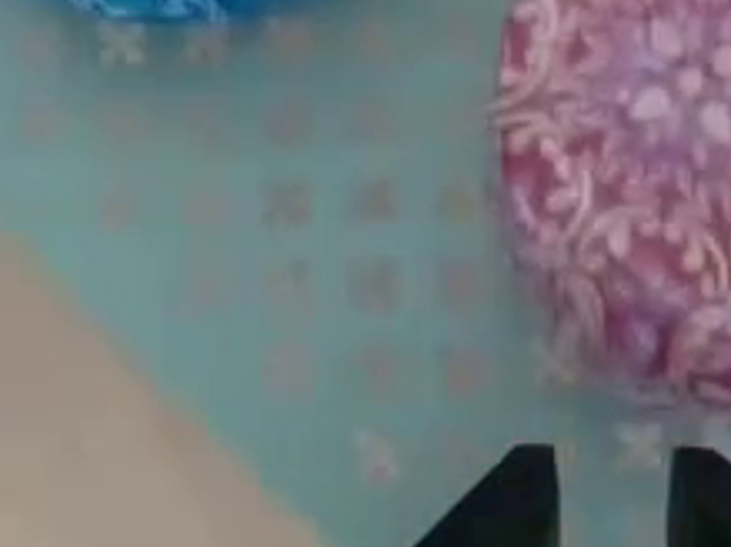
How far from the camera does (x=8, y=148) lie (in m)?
0.152

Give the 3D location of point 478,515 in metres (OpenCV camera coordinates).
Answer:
(0.009, 0.019, 0.086)

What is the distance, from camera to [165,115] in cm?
14.8

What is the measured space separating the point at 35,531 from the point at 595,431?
18.6 centimetres

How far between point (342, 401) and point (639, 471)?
0.127 ft

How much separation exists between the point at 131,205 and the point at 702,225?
0.258ft

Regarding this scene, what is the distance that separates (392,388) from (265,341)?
0.018m

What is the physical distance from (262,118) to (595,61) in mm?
55

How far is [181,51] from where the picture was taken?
0.148 metres

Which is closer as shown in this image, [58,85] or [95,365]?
[58,85]

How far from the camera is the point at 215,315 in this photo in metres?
0.144

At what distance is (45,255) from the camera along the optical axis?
149 mm

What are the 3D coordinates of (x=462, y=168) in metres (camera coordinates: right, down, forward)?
(0.013, -0.014, 0.141)

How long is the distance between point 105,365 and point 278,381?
0.498 feet

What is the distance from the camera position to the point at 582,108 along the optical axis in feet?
0.339

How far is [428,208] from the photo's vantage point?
0.141 m

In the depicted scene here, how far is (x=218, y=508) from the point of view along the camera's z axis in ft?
0.899

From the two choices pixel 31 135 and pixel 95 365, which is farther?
pixel 95 365

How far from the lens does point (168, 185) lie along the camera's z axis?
14.7 centimetres

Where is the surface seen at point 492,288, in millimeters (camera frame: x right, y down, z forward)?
(16, 2, 138)
